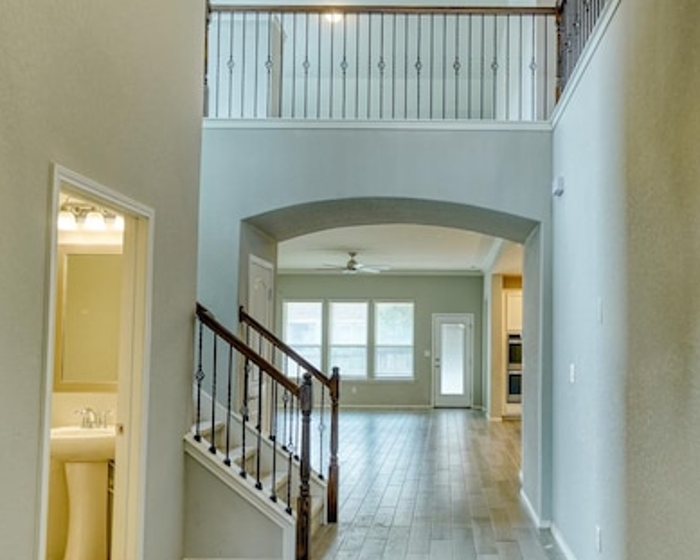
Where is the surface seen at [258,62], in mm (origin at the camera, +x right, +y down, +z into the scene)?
(-924, -2195, 7117)

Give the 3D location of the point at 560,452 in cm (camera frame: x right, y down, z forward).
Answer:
(144, 118, 463)

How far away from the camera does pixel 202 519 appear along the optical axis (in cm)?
404

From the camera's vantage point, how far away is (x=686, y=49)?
232 centimetres

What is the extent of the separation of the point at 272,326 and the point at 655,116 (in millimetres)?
4165

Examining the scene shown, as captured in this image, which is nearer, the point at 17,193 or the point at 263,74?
the point at 17,193

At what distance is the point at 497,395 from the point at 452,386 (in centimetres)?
186

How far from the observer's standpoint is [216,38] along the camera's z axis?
6.88 m

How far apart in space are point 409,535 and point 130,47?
350 cm

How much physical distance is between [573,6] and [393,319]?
937cm

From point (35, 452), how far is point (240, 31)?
572 cm

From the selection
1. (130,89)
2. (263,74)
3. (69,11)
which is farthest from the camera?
(263,74)

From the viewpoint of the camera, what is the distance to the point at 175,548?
12.8 feet

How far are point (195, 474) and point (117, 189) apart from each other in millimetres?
1744

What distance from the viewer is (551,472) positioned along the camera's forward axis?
4923mm

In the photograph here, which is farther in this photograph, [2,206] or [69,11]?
[69,11]

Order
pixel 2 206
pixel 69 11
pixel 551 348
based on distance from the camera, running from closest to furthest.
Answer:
pixel 2 206 → pixel 69 11 → pixel 551 348

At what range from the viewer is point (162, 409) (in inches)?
147

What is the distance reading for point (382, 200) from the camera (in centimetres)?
550

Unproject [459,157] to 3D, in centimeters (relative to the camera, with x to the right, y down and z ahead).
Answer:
(85, -94, 535)

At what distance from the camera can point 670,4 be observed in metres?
2.49

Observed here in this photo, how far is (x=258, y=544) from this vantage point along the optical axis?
4000 millimetres

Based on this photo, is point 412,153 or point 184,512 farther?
point 412,153
